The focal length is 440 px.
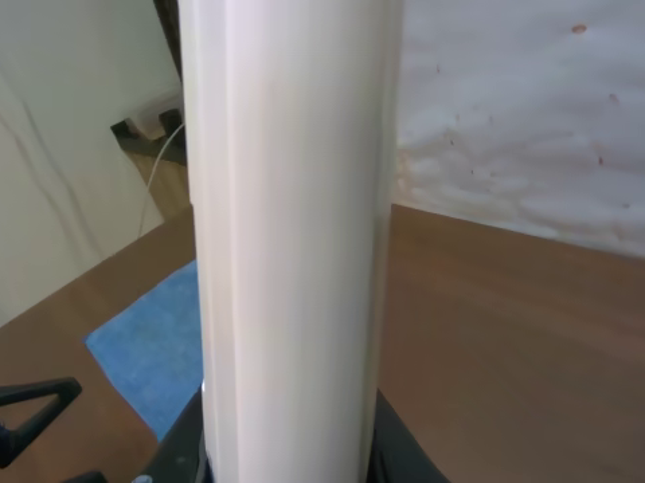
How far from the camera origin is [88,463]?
0.455 metres

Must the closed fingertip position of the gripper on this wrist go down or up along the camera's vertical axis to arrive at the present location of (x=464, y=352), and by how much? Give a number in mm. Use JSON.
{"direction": "down", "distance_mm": 84}

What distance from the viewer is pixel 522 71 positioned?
0.497 meters

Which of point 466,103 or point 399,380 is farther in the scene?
point 466,103

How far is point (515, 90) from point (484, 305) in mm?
244

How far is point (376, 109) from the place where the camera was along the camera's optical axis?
4.6 centimetres

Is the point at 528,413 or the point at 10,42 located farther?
the point at 10,42

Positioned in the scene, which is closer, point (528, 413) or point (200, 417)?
point (200, 417)

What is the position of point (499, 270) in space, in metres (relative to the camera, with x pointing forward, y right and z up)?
(0.555, 0.213, -0.035)

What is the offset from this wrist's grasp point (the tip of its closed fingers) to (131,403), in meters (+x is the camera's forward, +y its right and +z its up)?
(0.408, -0.221, -0.163)

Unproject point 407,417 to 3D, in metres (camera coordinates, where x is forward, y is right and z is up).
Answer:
(0.422, 0.080, -0.167)

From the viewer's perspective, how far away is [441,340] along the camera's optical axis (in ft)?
1.605

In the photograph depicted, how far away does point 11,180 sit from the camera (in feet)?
4.353

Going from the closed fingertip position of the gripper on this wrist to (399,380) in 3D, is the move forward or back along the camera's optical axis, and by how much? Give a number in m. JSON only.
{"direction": "forward", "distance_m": 0.358}

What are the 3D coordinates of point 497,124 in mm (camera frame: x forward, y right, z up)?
(545, 208, 140)

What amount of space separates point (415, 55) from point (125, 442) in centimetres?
57.7

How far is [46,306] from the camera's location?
735 mm

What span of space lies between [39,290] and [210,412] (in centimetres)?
172.6

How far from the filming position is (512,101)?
1.704 ft

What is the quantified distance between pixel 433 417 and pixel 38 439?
0.457m

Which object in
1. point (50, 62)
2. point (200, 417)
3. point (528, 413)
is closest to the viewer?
point (200, 417)

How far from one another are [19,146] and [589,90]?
151.1 cm

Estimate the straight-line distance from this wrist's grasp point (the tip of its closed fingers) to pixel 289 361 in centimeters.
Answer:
5.3

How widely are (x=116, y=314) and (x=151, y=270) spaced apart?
4.23 inches

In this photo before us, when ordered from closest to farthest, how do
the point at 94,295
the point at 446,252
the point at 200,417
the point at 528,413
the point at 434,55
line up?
the point at 200,417 < the point at 528,413 < the point at 434,55 < the point at 446,252 < the point at 94,295

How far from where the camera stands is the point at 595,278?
509 millimetres

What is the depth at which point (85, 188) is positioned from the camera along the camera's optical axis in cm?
150.3
